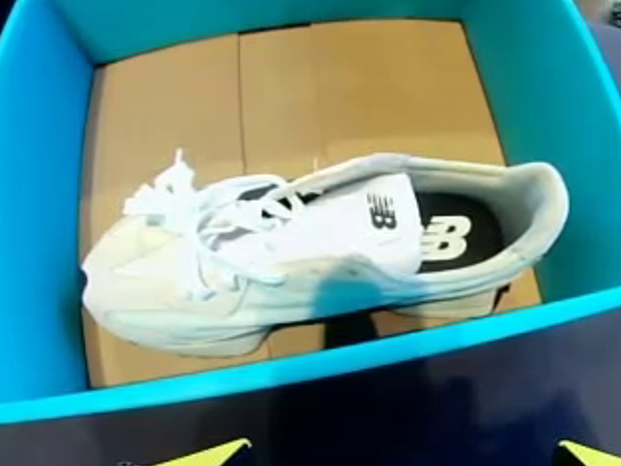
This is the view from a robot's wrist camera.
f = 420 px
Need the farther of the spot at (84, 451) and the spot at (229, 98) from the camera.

The spot at (229, 98)

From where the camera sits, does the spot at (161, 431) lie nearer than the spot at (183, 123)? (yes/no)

Yes

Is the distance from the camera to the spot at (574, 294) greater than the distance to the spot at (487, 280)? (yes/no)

Yes

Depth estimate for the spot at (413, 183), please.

232 millimeters

